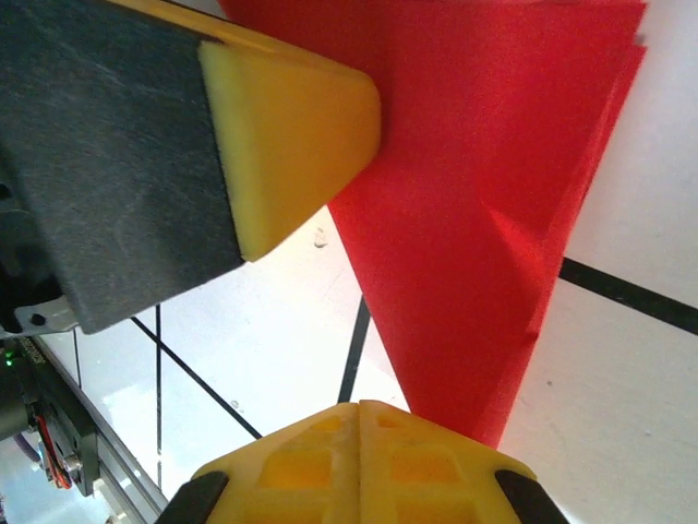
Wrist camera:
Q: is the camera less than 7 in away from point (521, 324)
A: yes
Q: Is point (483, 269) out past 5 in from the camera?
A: no
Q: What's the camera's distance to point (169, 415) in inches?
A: 7.9
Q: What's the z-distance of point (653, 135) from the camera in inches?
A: 2.5
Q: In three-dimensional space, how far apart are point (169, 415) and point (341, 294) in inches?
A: 5.3
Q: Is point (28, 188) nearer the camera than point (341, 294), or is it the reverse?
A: point (28, 188)
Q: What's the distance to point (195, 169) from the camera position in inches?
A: 2.6
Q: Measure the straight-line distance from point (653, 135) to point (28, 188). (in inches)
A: 3.7
